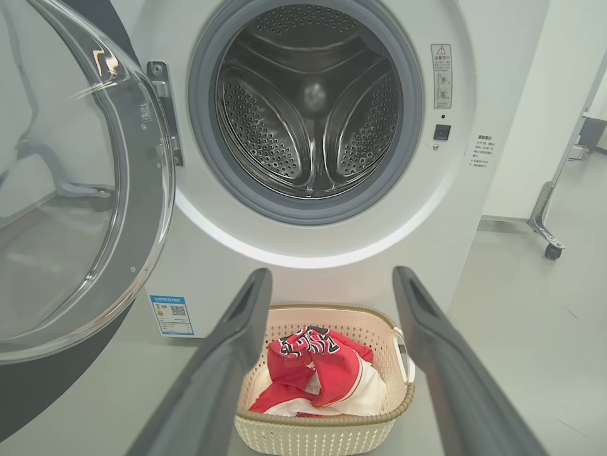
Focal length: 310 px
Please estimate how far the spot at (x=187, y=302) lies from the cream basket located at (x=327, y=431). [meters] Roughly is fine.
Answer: 0.34 meters
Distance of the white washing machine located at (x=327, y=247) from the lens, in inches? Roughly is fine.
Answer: 21 inches
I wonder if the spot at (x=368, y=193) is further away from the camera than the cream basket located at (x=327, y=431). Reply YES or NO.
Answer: YES
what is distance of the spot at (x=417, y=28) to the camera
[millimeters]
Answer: 351 millimeters
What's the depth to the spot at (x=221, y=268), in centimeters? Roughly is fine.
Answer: 55 centimeters
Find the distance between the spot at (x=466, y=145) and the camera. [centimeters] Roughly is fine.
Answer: 41 centimeters
